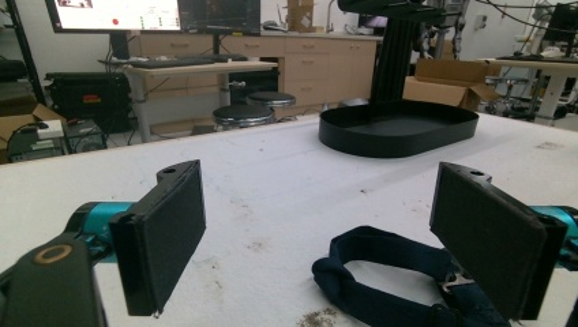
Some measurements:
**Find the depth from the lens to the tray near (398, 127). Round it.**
I'd estimate 52 cm.

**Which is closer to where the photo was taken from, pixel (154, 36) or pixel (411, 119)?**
pixel (411, 119)

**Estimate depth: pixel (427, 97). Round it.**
205 cm from the camera.

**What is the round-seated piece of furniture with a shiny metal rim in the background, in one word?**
Stool

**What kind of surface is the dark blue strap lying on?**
It is lying on a white tabletop with some dirty smudges.

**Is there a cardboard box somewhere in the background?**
Yes, there is an open cardboard box in the background on the right.

